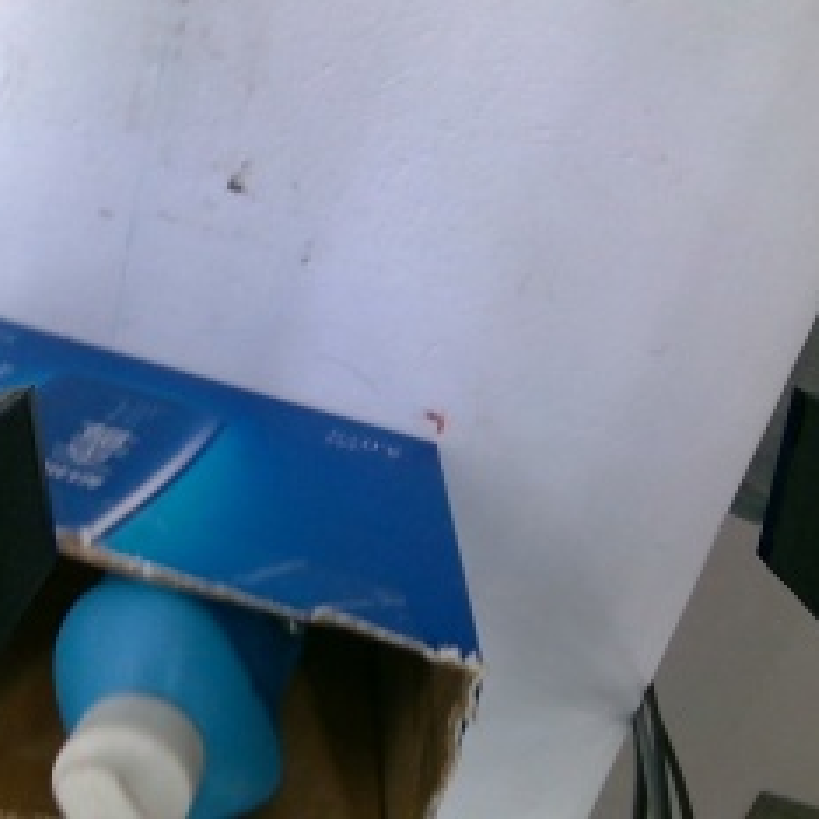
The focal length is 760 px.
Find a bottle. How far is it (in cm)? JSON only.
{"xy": [176, 663], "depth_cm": 19.3}
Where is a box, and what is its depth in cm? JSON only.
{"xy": [239, 495], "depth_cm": 24.2}
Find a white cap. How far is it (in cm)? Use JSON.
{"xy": [131, 761], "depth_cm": 17.5}
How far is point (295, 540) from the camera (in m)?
0.22
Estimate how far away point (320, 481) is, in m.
0.27
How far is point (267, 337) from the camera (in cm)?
33.5
